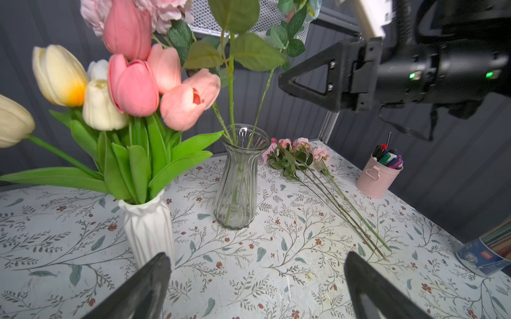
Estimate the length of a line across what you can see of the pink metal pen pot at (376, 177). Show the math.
Real span ≈ 10.8 cm
Opposite edges: (367, 195), (384, 166)
Span in the image = √((384 - 367)² + (195 - 166)²) = 34 px
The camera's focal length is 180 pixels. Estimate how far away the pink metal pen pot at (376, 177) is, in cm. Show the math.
Depth = focal length × real span / span in the image = 180 × 10.8 / 34 = 57.2 cm
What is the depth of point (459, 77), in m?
0.163
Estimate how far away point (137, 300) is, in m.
0.070
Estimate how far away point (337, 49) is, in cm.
16.8
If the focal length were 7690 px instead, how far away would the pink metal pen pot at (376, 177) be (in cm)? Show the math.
Depth = focal length × real span / span in the image = 7690 × 10.8 / 34 = 2442.7 cm
